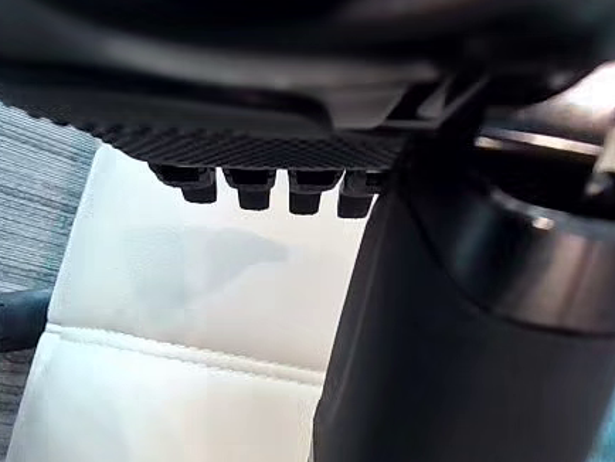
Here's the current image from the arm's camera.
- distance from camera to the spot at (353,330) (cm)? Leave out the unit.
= 6
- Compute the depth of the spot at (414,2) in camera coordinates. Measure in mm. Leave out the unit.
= 42
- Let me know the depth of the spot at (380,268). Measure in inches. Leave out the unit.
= 2
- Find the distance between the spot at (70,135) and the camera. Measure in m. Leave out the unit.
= 0.54
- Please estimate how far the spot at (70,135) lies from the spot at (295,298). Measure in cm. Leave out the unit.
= 46
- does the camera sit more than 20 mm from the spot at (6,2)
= Yes
